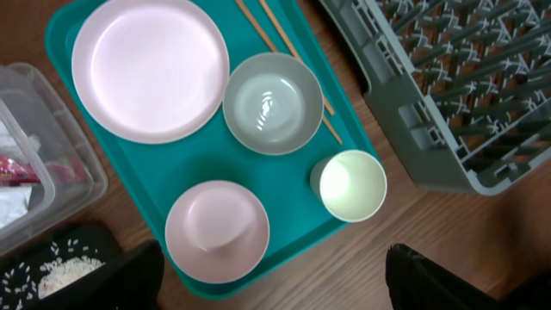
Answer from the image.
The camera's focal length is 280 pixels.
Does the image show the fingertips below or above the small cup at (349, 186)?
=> Below.
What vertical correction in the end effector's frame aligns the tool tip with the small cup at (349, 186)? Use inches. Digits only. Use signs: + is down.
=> 4.6
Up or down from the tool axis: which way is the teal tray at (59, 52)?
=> up
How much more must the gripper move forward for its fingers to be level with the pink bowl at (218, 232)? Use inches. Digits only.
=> 8.3
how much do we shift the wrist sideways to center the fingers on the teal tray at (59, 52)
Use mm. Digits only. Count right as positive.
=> -268
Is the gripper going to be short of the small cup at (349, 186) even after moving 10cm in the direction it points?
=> Yes.
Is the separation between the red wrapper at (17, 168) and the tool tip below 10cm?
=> No.
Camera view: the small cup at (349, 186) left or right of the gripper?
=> right
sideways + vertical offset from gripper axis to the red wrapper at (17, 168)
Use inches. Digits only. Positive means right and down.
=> (-11.1, 2.9)
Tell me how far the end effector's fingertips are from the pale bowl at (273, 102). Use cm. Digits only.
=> 29.5
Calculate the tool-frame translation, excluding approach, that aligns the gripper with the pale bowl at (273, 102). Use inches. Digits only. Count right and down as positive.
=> (-0.2, 1.1)
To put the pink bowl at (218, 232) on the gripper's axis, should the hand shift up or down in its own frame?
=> down
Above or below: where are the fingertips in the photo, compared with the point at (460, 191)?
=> Below.
